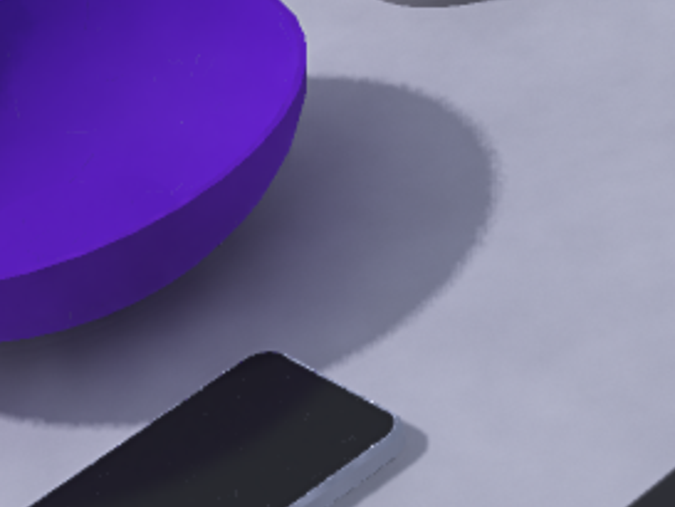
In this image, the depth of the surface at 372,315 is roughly 86.0 cm.
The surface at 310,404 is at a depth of 81.5 cm.
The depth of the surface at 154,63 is 98.2 cm.
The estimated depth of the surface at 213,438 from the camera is 81.3 cm.
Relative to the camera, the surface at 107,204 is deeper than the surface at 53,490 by 13.8 cm.
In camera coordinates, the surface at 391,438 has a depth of 79.2 cm.
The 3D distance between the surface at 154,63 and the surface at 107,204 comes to 6.2 cm.
